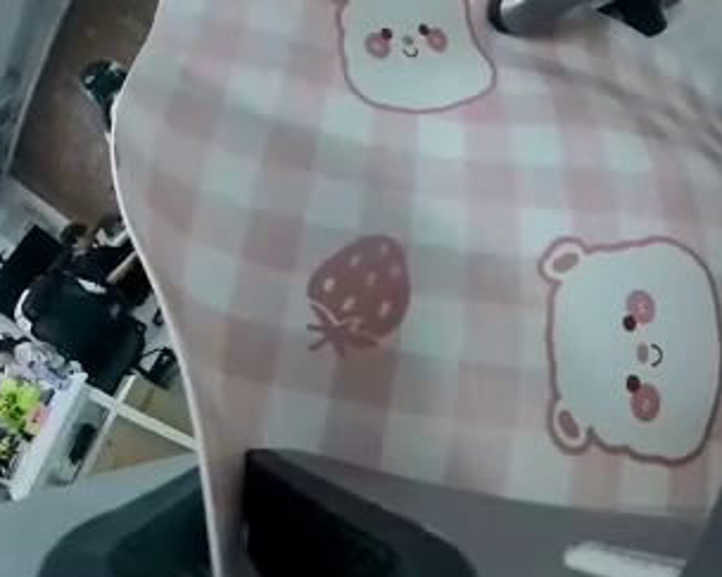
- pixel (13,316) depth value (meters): 2.7
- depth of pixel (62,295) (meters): 1.7
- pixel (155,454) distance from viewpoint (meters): 1.3
